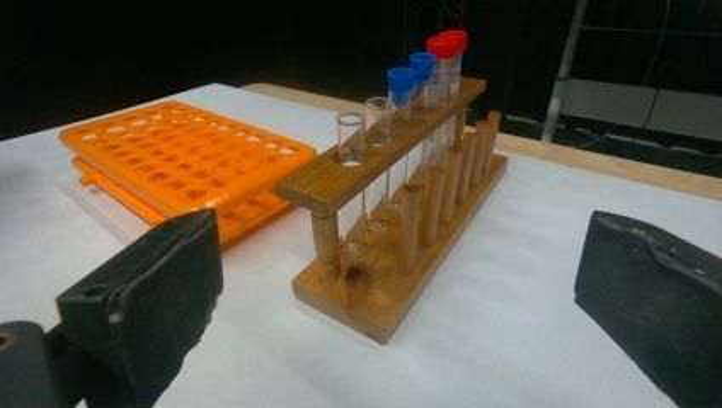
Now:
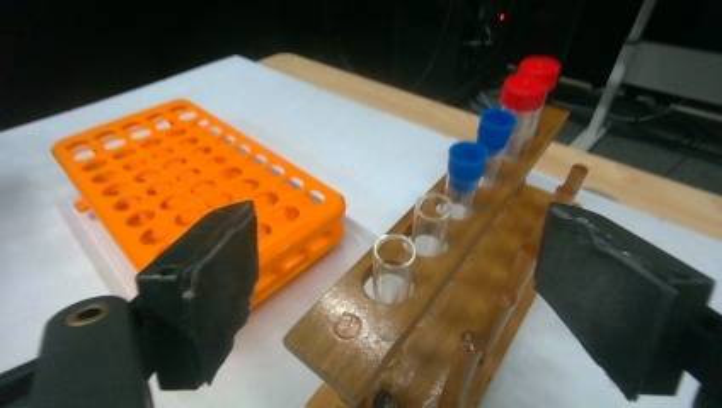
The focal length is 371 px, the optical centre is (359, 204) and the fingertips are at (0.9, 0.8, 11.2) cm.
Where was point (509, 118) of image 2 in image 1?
[430, 56]
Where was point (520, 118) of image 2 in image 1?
[439, 60]
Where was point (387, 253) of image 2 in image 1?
[350, 146]
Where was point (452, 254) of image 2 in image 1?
[395, 143]
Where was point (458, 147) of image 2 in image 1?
[394, 69]
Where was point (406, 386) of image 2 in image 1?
[370, 265]
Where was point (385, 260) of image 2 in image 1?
[349, 150]
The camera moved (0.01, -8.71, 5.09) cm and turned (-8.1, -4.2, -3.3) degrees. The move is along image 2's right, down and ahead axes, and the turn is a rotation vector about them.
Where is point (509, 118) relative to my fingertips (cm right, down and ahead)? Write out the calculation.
Match in image 1: (430, 56)
Lens distortion: small
Without the rotation = (430, 56) rotated by (8.1, 4.2, 3.3) degrees = (476, -7)
Shift in y = -7 - 118 = -125 px
Pixels from centre = -7 - 204 = -211 px
Depth = (focal length * move down - pixels from centre * move ahead) / shift = (371 * (-8.71) - (-211) * 5.09) / (-125) = (-3231.41 - (-1073.99)) / (-125) = -2157.42 / (-125) = 17.3 cm
Right of the camera = (x - centre x) * depth / focal length = (509 - 359) * 17.3 / 371 = 7.0 cm
Down from the camera = (y - centre y) * depth / focal length = (118 - 204) * 17.3 / 371 = -4.0 cm
From the fingertips = (right, down, depth) - fingertips = (7.0, -4.0, 17.3) - (0.9, 0.8, 11.2) = (6.1, -4.8, 6.1) cm
Is that point where the fingertips would close? no
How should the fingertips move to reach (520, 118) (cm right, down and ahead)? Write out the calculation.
Match in image 1: (439, 60)
Lens distortion: small
Without the rotation = (439, 60) rotated by (8.1, 4.2, 3.3) degrees = (485, -2)
Shift in y = -2 - 118 = -120 px
Pixels from centre = -2 - 204 = -206 px
Depth = (focal length * move down - pixels from centre * move ahead) / shift = (371 * (-8.71) - (-206) * 5.09) / (-120) = (-3231.41 - (-1048.54)) / (-120) = -2182.87 / (-120) = 18.2 cm
Right of the camera = (x - centre x) * depth / focal length = (520 - 359) * 18.2 / 371 = 7.9 cm
Down from the camera = (y - centre y) * depth / focal length = (118 - 204) * 18.2 / 371 = -4.2 cm
From the fingertips = (right, down, depth) - fingertips = (7.9, -4.2, 18.2) - (0.9, 0.8, 11.2) = (7.0, -5.0, 7.0) cm
Is that point where the fingertips would close? no
